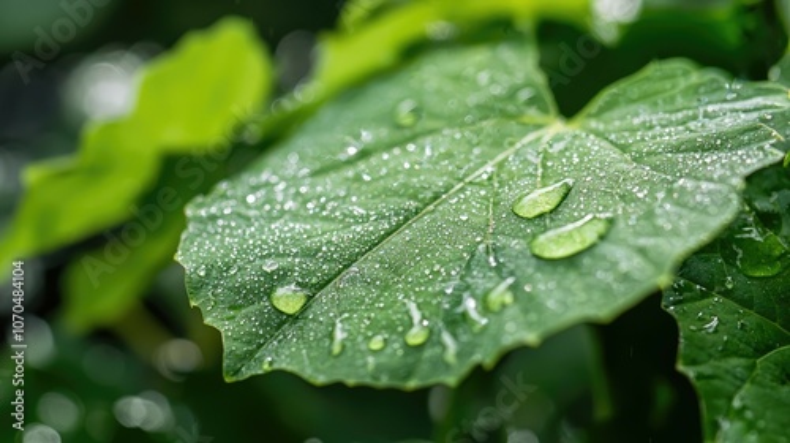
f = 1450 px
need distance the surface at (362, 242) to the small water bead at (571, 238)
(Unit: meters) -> About 0.030m apart.
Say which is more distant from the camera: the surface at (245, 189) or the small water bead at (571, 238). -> The surface at (245, 189).
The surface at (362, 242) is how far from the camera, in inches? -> About 7.5in.
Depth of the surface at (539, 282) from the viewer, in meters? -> Looks like 0.171m.
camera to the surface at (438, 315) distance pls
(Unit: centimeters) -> The surface at (438, 315) sits about 17.4cm away.
